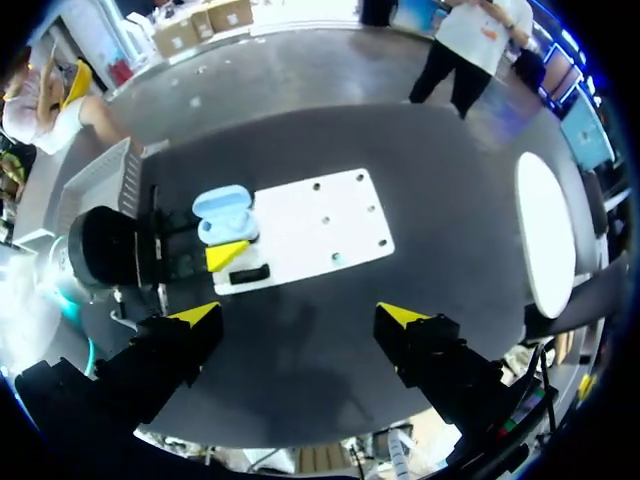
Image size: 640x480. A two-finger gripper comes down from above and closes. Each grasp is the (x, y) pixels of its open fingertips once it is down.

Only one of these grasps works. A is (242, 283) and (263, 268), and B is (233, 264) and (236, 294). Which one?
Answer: B

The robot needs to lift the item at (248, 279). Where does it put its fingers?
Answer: [[249, 263], [255, 289]]

